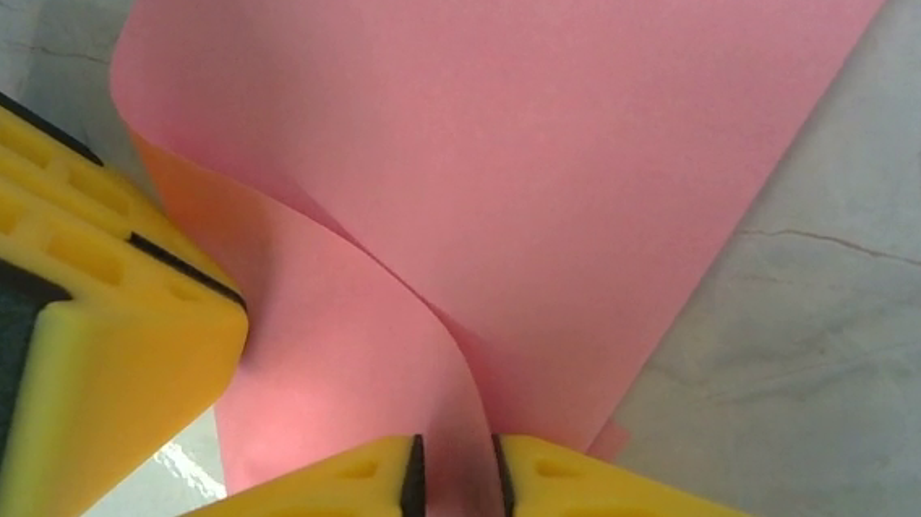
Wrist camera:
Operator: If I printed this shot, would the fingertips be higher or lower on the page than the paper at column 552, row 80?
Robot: lower
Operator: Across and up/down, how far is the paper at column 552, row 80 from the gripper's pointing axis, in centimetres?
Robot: right 1.2 cm / up 5.3 cm
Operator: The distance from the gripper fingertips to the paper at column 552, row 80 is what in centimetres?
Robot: 5.7 cm
